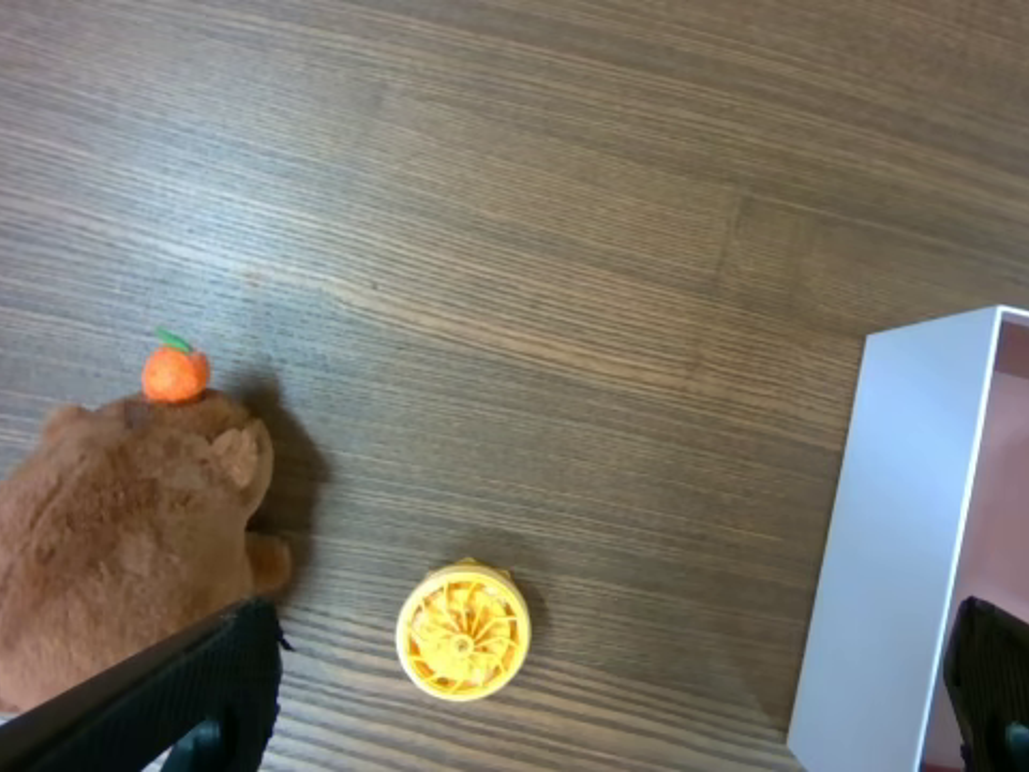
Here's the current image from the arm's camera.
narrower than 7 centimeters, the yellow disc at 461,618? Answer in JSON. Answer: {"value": true}
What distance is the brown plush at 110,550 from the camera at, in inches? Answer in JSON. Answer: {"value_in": 8.0}
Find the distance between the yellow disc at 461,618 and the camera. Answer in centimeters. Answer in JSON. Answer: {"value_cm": 26.8}
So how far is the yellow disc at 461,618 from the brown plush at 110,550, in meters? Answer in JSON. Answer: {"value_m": 0.118}
